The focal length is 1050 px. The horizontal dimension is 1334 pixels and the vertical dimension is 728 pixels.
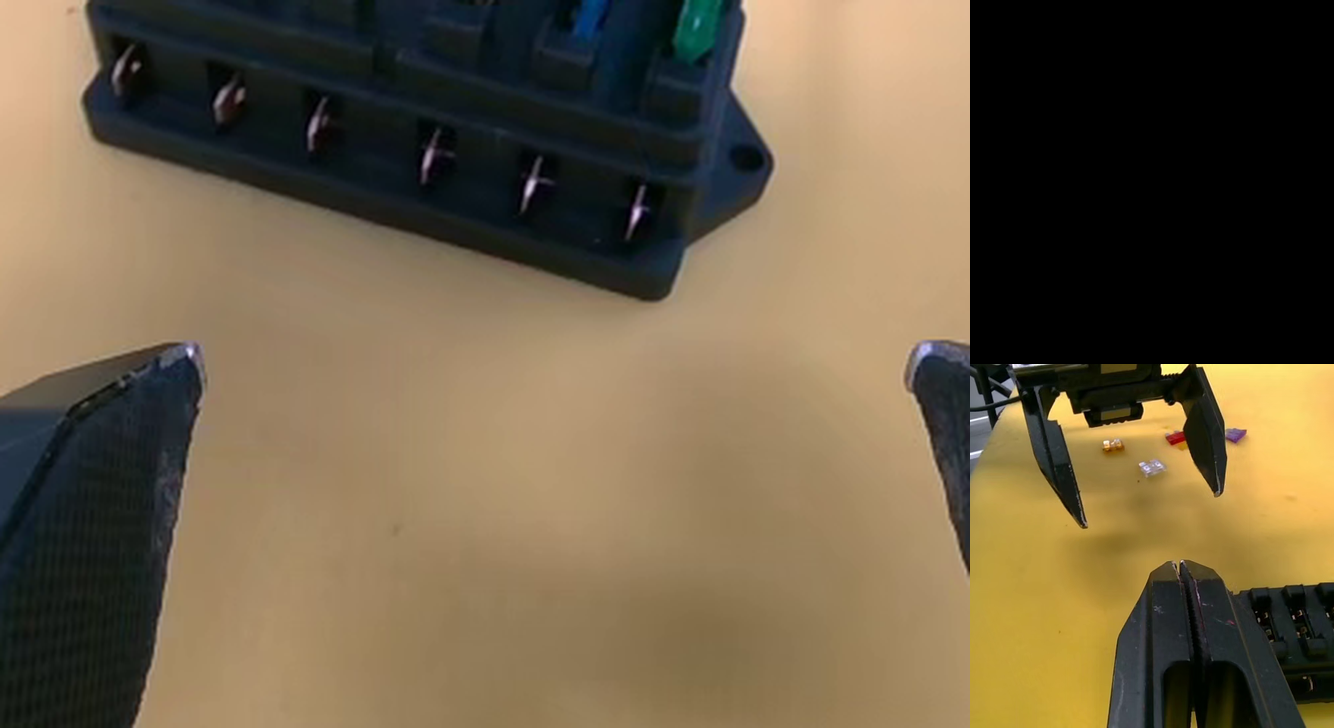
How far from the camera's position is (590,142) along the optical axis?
0.143 m

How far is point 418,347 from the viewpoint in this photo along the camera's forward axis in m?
0.150

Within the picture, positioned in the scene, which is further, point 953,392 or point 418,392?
point 418,392

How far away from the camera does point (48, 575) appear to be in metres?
0.068

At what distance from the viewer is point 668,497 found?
0.137m

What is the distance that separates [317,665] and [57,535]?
0.058m

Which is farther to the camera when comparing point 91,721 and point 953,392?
point 953,392

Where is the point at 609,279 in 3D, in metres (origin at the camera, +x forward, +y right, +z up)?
(0.153, 0.018, 0.012)

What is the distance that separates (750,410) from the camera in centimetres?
14.5

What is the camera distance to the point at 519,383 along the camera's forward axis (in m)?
0.148

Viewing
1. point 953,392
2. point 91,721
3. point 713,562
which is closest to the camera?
point 91,721

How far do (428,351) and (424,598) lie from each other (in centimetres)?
3.7

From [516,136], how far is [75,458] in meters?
0.088

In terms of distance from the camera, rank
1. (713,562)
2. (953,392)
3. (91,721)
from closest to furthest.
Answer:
(91,721), (953,392), (713,562)

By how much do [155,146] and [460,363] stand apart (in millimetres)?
60

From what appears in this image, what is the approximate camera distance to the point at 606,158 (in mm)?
143

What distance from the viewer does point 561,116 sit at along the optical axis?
141 millimetres

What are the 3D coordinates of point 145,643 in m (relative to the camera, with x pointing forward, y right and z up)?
(0.086, -0.028, -0.023)

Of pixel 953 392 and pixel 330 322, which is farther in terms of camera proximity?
pixel 330 322

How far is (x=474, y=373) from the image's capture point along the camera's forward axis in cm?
14.8

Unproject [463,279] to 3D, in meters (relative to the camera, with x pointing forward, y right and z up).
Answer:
(0.156, -0.003, 0.013)

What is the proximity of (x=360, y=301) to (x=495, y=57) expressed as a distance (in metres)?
0.040

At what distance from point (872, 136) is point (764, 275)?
35 millimetres
